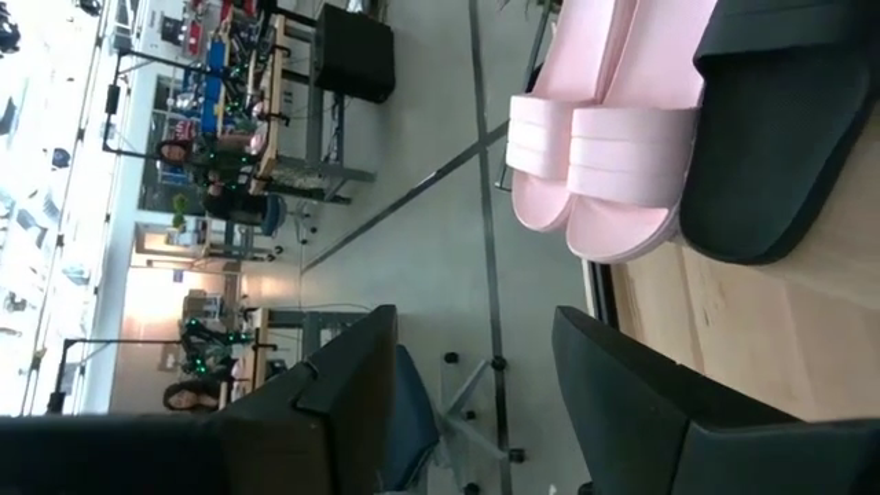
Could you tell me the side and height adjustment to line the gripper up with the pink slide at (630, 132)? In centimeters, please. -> 12.5 to the right, 2.7 up
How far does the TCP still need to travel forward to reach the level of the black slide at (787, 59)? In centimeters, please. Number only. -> 18.9
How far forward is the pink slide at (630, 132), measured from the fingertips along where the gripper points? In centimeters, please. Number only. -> 23.5
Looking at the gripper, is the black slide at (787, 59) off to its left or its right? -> right
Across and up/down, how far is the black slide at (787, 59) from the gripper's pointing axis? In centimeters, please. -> 19.4 to the right, 7.3 up
